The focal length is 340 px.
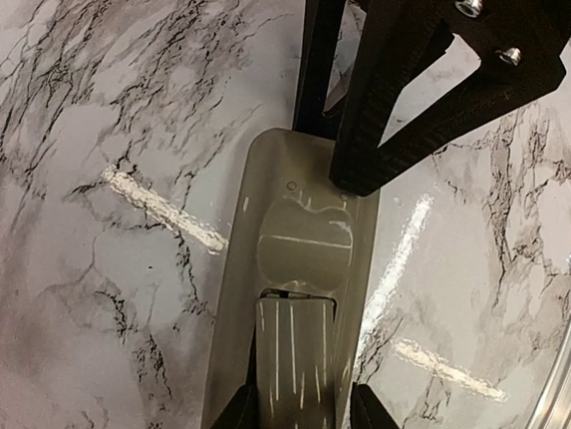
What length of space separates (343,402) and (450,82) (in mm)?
156

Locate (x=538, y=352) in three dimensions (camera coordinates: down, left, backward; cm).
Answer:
(7.3, -13.5, -13.4)

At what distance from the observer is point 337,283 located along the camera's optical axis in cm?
10.2

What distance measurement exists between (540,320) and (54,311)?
0.230 meters

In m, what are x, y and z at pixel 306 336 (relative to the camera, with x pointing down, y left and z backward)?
(0.034, -0.006, -0.090)

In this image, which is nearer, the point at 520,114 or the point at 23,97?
the point at 23,97

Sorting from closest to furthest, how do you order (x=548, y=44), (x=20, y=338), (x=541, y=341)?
(x=548, y=44) → (x=20, y=338) → (x=541, y=341)

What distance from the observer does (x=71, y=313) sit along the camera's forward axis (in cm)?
10.9

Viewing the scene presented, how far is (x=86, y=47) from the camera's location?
0.417ft

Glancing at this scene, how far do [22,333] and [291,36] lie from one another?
17.5cm

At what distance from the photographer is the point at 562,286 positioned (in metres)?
0.142

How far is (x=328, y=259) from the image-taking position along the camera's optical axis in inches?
4.01

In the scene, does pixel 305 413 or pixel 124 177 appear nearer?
pixel 305 413

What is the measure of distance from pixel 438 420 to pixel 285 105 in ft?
0.508

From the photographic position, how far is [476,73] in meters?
0.083

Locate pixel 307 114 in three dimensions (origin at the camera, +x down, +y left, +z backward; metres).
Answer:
(-0.037, -0.008, -0.120)

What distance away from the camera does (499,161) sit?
5.80 inches

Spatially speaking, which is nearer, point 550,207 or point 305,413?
point 305,413

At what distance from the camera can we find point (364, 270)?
10.9 cm

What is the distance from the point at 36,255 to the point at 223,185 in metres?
0.084

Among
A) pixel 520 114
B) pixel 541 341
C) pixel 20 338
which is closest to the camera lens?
pixel 20 338

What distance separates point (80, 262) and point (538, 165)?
9.09 inches

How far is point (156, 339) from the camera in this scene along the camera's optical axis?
11.2cm
